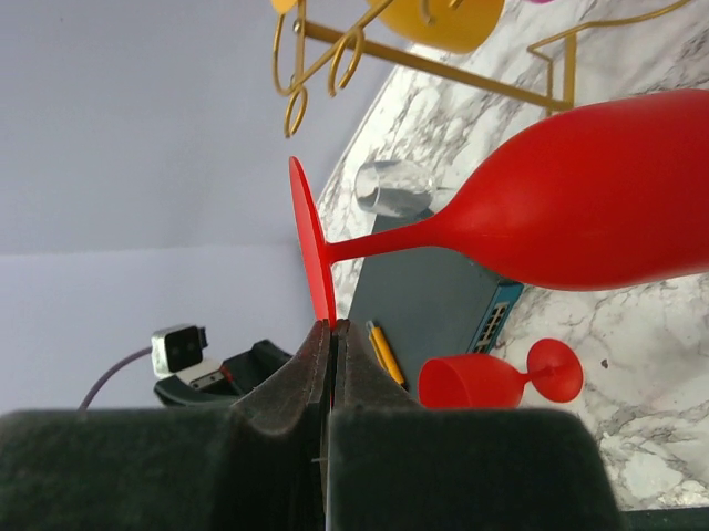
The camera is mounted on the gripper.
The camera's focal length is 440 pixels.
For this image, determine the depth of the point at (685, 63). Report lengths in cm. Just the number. 38.0
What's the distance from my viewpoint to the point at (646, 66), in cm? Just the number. 40.7
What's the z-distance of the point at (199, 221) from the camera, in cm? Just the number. 102.4
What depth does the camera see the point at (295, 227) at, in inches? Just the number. 46.2
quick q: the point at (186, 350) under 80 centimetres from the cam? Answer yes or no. yes
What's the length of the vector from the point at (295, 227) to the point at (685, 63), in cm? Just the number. 91.9
